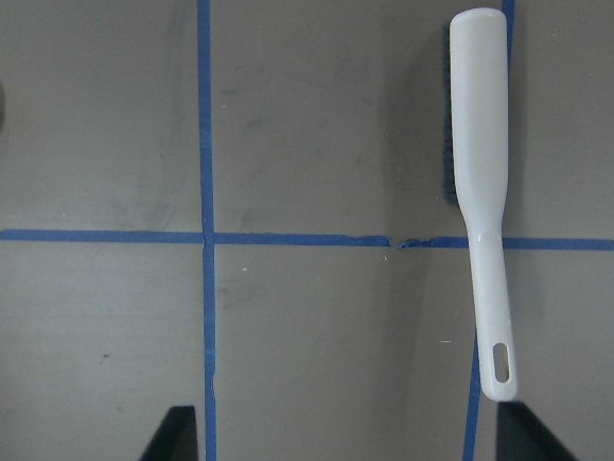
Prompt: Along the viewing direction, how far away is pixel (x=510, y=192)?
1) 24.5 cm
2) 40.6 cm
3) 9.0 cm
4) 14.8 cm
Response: 2) 40.6 cm

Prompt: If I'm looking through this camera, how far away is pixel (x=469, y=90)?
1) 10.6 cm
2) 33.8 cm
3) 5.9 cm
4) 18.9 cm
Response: 2) 33.8 cm

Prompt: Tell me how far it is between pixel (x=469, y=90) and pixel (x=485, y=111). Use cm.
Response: 1.8 cm

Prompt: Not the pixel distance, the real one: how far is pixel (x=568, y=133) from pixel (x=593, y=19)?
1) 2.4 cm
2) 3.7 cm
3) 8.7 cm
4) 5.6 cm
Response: 3) 8.7 cm

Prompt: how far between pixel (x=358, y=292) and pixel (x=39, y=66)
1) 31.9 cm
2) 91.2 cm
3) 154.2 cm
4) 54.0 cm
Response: 1) 31.9 cm

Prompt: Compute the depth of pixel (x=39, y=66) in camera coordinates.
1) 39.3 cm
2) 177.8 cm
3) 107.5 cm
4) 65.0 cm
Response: 1) 39.3 cm

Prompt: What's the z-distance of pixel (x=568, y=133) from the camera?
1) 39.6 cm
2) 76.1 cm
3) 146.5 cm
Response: 1) 39.6 cm

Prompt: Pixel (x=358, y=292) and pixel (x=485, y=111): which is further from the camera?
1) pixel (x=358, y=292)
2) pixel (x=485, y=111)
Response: 1) pixel (x=358, y=292)

